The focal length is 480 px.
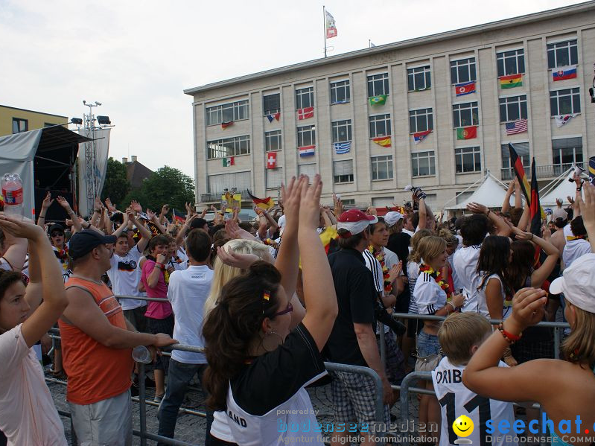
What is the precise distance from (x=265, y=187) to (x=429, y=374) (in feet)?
146

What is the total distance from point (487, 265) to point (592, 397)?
8.21ft

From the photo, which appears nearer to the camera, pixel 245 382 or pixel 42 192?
pixel 245 382

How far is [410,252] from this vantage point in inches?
260

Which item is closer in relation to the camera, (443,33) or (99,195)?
(99,195)

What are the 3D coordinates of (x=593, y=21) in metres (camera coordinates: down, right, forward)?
(-14.48, 21.33, 34.63)

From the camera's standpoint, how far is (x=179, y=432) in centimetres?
462

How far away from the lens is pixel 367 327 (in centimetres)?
353

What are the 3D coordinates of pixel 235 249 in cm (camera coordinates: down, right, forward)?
(16, -37, 283)

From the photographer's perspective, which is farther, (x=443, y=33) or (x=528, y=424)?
(x=443, y=33)

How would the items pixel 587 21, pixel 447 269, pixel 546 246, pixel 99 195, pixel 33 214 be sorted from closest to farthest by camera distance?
pixel 546 246, pixel 447 269, pixel 33 214, pixel 99 195, pixel 587 21

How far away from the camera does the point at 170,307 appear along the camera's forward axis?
6.02m

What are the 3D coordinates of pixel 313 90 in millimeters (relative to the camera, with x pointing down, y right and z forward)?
(-12379, 1458, 44526)

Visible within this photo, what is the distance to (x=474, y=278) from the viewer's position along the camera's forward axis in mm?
4722

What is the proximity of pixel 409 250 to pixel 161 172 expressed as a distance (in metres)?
65.0

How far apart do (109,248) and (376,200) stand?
39.8m

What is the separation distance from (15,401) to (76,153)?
2205cm

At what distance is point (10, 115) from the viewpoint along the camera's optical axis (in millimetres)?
44074

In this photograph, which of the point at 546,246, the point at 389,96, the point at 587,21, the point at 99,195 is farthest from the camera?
the point at 389,96

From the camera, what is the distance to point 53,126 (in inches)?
728

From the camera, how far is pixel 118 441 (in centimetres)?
309

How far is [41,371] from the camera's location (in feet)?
9.12

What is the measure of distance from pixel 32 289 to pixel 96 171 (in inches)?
832
